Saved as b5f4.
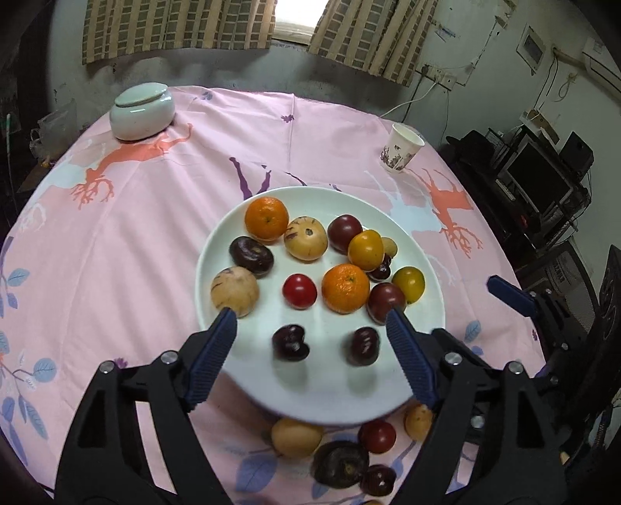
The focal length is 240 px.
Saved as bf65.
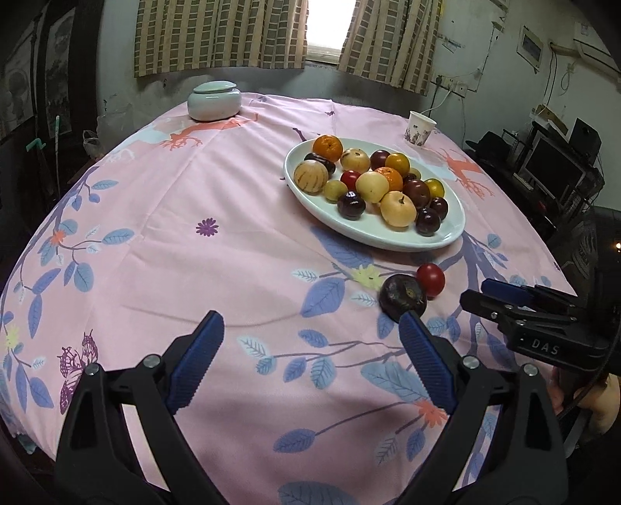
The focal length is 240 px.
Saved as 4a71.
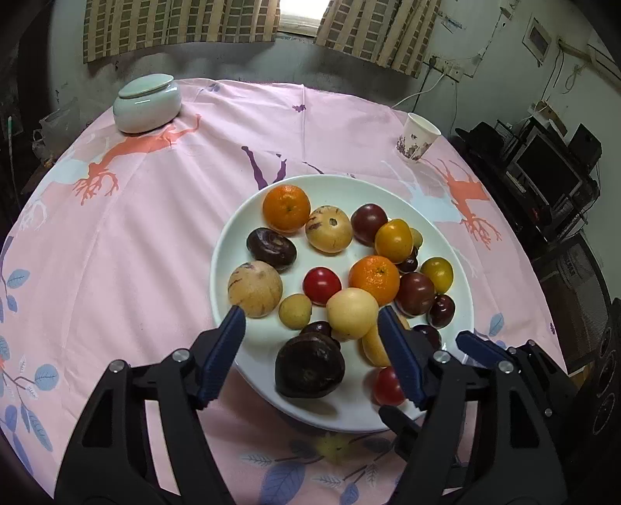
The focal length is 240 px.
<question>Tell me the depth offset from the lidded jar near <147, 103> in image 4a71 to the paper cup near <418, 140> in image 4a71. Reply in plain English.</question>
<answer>Along the optical axis, the paper cup near <418, 140> in image 4a71 lies beyond the lidded jar near <147, 103> in image 4a71 by 10.0 cm.</answer>
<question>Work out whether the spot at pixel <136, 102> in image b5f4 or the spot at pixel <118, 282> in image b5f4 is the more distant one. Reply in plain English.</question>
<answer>Checking the spot at pixel <136, 102> in image b5f4 against the spot at pixel <118, 282> in image b5f4, the farther from the camera turns out to be the spot at pixel <136, 102> in image b5f4.</answer>
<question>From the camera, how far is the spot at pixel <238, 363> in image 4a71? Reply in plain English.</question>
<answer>The depth at the spot at pixel <238, 363> in image 4a71 is 13.5 cm.</answer>
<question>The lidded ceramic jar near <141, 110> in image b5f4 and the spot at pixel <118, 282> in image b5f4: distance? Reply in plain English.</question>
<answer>In the real scene, the lidded ceramic jar near <141, 110> in image b5f4 and the spot at pixel <118, 282> in image b5f4 are separated by 30.3 cm, point to point.</answer>
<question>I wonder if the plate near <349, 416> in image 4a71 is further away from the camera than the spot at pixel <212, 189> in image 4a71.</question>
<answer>no</answer>
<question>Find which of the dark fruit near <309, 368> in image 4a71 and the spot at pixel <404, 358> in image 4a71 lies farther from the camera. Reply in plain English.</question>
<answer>Of the dark fruit near <309, 368> in image 4a71 and the spot at pixel <404, 358> in image 4a71, the one with the larger depth is the dark fruit near <309, 368> in image 4a71.</answer>
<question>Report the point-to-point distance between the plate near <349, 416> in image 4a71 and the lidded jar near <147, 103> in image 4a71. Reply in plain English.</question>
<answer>The direct distance between the plate near <349, 416> in image 4a71 and the lidded jar near <147, 103> in image 4a71 works out to 48.3 cm.</answer>
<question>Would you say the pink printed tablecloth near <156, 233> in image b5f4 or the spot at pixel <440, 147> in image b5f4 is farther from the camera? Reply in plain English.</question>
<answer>Of the pink printed tablecloth near <156, 233> in image b5f4 and the spot at pixel <440, 147> in image b5f4, the one sitting further away is the spot at pixel <440, 147> in image b5f4.</answer>
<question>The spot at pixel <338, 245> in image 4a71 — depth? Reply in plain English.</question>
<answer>The spot at pixel <338, 245> in image 4a71 sits 21.9 cm from the camera.</answer>
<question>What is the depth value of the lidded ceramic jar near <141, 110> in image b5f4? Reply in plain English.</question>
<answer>Measured from the camera, the lidded ceramic jar near <141, 110> in image b5f4 is 28.3 cm away.</answer>
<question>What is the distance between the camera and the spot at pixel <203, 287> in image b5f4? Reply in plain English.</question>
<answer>The range from the camera to the spot at pixel <203, 287> in image b5f4 is 18.3 cm.</answer>
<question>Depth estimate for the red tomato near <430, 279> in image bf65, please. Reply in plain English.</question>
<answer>From where the picture was taken, the red tomato near <430, 279> in image bf65 is about 20.2 cm away.</answer>
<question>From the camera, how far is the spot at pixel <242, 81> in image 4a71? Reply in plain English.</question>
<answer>The camera sees the spot at pixel <242, 81> in image 4a71 at a depth of 83.7 cm.</answer>
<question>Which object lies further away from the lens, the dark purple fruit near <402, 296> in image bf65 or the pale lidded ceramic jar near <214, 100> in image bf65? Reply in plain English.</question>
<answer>Depth comparison of the dark purple fruit near <402, 296> in image bf65 and the pale lidded ceramic jar near <214, 100> in image bf65: the farther is the pale lidded ceramic jar.</answer>
